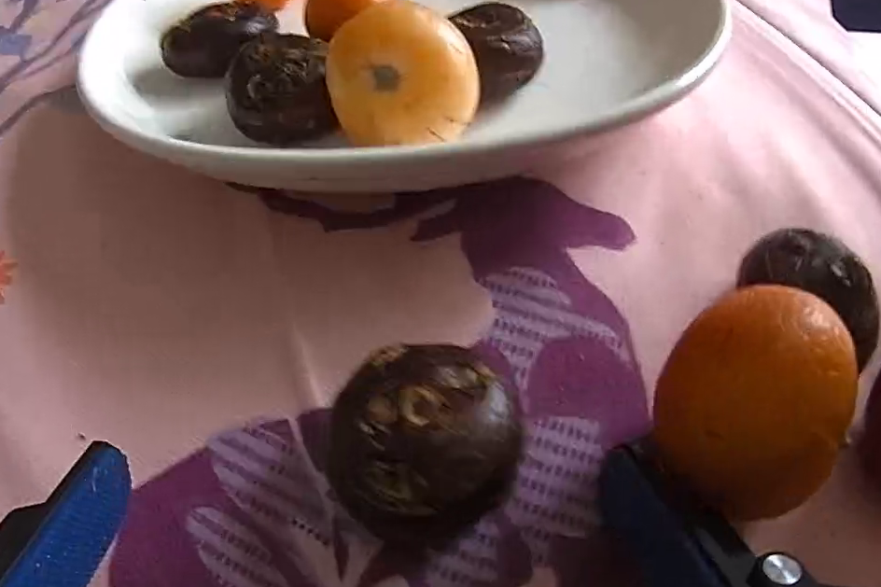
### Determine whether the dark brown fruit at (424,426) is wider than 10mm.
yes

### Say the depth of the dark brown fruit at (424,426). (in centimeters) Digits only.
10.1

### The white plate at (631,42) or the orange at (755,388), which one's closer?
orange

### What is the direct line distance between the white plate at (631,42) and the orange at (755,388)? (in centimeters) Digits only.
16.4

